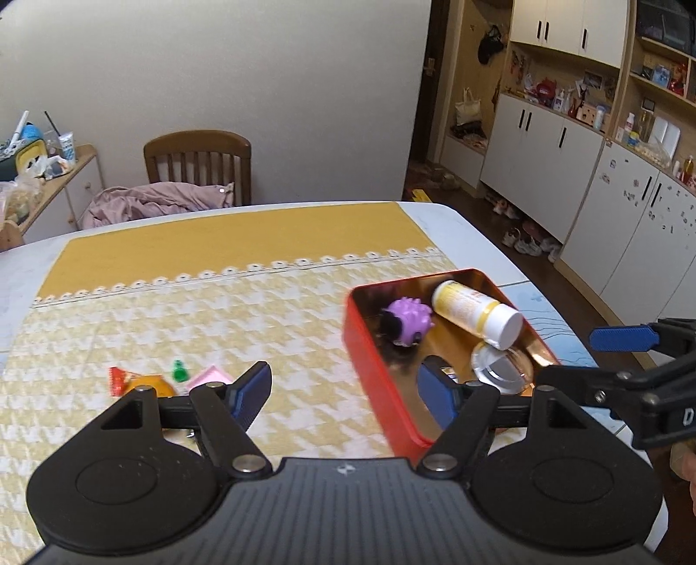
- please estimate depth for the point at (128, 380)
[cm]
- 26.5 cm
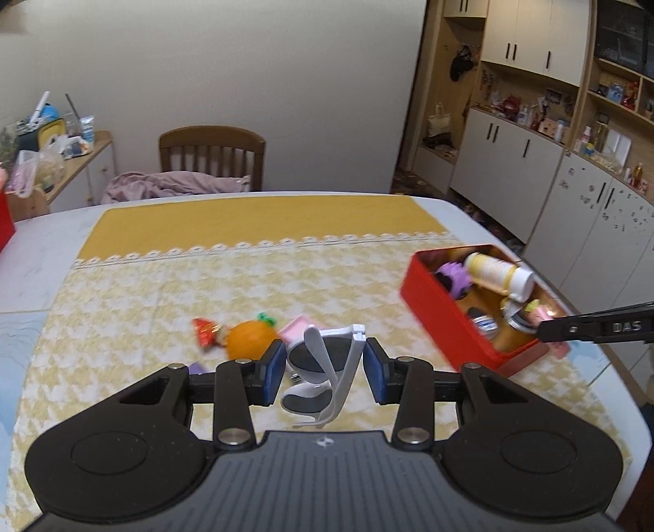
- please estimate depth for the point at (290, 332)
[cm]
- 32.5 cm
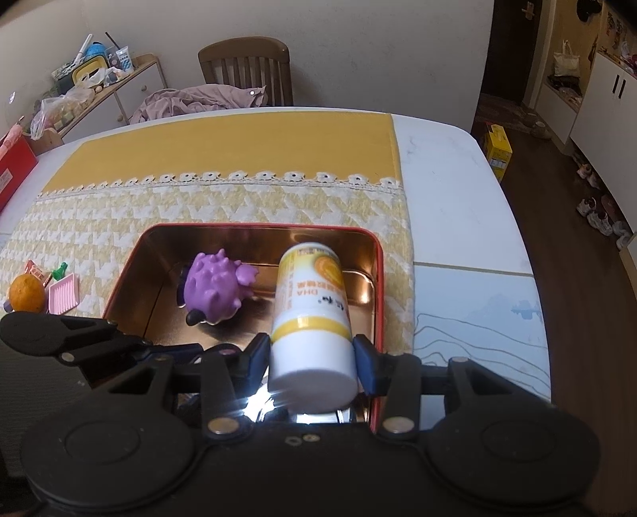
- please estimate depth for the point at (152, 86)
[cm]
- 89.2 cm
